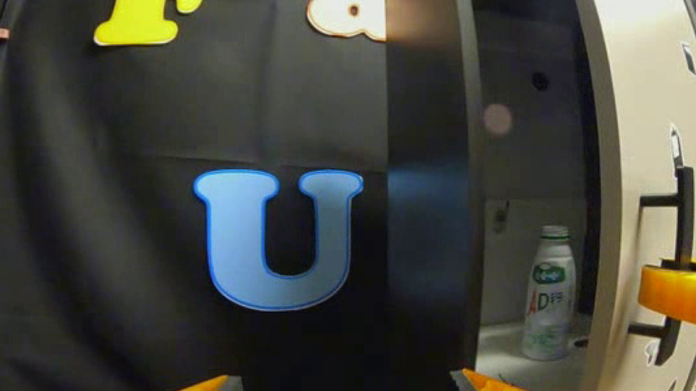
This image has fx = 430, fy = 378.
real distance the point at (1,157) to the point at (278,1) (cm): 62
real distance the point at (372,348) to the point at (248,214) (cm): 36
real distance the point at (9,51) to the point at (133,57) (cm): 26
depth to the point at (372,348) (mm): 737
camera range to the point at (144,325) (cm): 64
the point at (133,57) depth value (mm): 647
